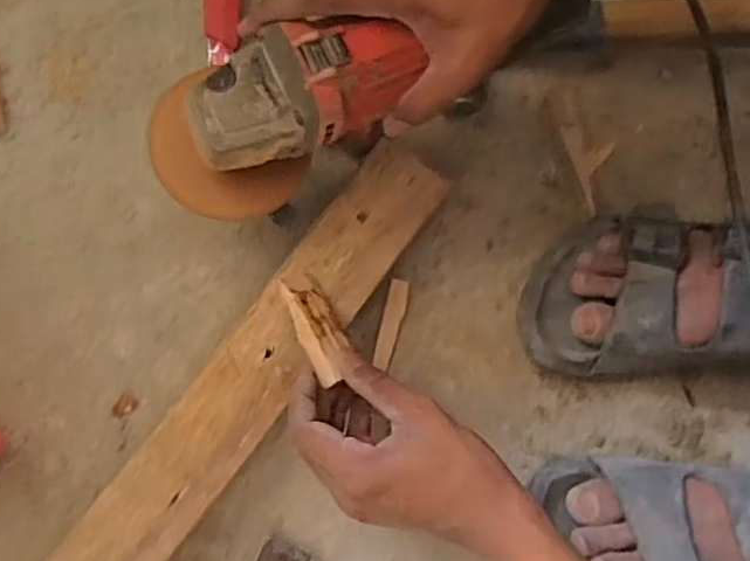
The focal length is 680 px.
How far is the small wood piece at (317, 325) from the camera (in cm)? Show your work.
Edge pixels: (284, 276), (338, 384)
Physical span ≈ 7.6 cm
Apparent span = √((338 - 284)² + (384 - 276)²) = 121 px
Distance = focal length × physical span / apparent span = 680 × 7.6 / 121 = 42.7 cm
